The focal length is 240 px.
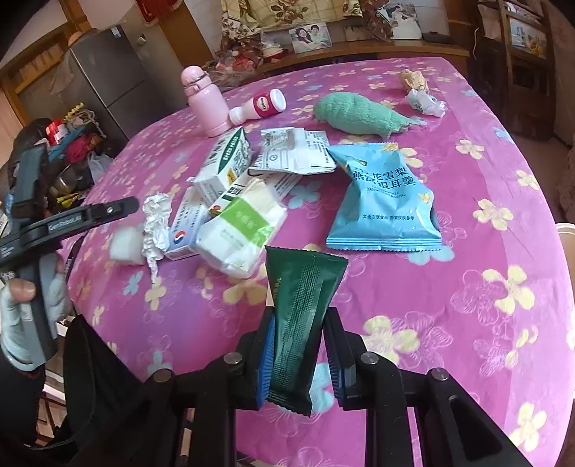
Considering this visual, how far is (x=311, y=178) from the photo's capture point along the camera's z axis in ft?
0.835

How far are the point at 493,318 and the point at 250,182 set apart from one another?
0.711 ft

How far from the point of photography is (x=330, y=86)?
1.488 ft

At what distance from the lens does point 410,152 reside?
230mm

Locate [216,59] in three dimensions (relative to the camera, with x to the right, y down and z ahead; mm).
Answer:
(-545, -1315, 1356)

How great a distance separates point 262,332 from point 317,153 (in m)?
0.178

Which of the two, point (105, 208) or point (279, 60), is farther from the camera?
point (279, 60)

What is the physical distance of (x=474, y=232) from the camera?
148mm

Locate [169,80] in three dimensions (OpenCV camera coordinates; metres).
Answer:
(-1.140, -1.492, 1.720)

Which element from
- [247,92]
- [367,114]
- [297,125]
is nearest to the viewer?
[367,114]

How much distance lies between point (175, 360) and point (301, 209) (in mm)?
186

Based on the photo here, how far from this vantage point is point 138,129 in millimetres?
1485

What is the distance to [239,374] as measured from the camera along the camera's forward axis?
0.069 metres

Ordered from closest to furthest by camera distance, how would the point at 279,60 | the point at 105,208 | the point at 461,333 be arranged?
1. the point at 461,333
2. the point at 105,208
3. the point at 279,60

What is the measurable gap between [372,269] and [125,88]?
6.964ft

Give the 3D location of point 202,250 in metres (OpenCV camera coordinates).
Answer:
(-0.065, 0.013, 0.174)

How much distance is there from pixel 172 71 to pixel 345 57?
5.168 feet

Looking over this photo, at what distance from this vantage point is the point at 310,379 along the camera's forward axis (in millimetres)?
93

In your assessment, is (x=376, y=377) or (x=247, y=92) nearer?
(x=376, y=377)

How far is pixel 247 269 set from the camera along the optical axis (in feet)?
0.635

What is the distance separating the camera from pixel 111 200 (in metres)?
0.538

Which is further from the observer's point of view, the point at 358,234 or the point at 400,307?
the point at 358,234
